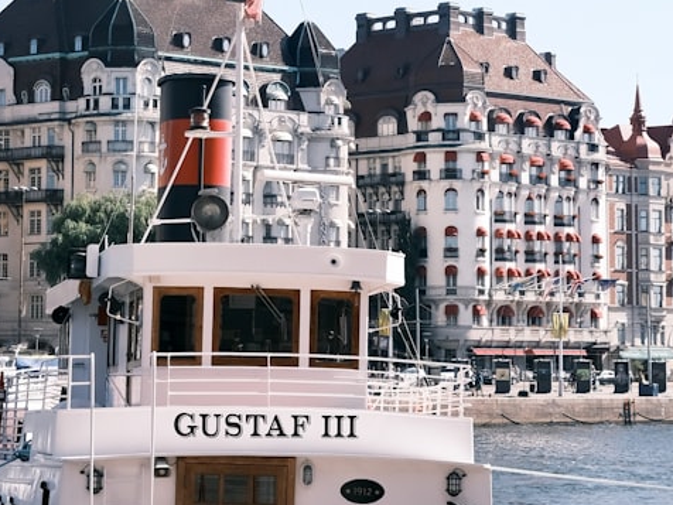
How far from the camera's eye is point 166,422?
2491cm

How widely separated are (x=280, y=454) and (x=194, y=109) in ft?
23.5

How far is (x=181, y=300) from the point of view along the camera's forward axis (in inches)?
1059

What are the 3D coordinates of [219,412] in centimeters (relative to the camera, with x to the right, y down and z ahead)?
(-147, 201, 2498)

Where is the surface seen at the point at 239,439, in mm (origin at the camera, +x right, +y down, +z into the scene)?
(-1218, 2350, 25030)

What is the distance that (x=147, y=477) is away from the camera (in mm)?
25316

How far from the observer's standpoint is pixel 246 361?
26.8m

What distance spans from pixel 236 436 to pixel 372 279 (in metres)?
3.27

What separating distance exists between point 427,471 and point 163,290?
14.1 ft

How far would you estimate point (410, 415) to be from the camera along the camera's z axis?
25585 mm

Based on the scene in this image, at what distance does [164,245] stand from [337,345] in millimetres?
2816

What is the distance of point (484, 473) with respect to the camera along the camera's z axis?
26.5 m

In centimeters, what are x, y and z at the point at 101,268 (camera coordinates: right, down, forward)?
(-339, 22, 2858)

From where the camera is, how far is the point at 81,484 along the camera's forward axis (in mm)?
25311

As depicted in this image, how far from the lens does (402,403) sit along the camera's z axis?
2862 centimetres

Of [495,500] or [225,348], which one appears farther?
[495,500]

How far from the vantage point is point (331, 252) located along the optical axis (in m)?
26.7

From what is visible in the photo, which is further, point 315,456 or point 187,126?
point 187,126

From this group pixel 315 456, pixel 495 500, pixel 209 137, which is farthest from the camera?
pixel 495 500

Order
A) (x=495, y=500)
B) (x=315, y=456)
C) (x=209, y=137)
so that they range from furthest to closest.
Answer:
(x=495, y=500) → (x=209, y=137) → (x=315, y=456)

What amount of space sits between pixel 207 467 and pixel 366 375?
10.5 feet

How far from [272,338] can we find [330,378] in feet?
3.12
